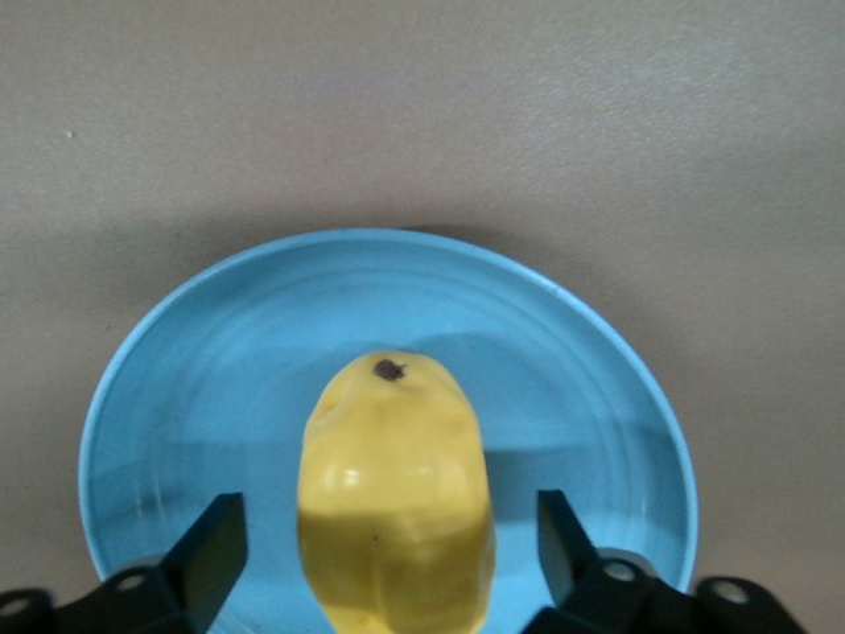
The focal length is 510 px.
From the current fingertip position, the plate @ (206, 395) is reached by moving 6.3 centimeters to the left, 3.3 centimeters up and 1.2 centimeters forward.
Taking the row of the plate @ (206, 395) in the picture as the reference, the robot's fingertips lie below it.
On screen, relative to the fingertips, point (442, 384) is higher.
